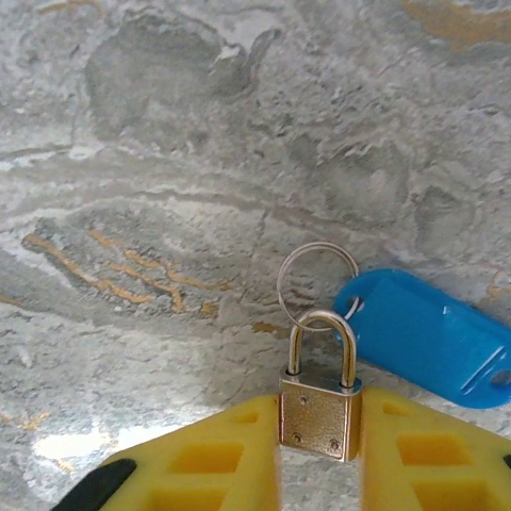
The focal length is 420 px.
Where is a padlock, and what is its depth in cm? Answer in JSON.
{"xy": [315, 422], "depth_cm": 8.9}
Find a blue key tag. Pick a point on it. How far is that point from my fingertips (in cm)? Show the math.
Where the fingertips would meet: pixel (319, 413), depth ≈ 9.3 cm
Blue key tag: pixel (435, 339), depth ≈ 8.9 cm
Ahead = object depth - fingertip depth = 8.9 - 9.3 = -0.4 cm
Right of the fingertips ≈ 2.5 cm
Down from the fingertips ≈ -1.8 cm
Straight-line distance = √(ahead² + right² + down²) = √((-0.4)² + 2.5² + (-1.8)²) = 3.1 cm
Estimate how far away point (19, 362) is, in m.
0.09
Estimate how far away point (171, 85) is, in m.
0.08
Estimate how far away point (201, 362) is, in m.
0.09
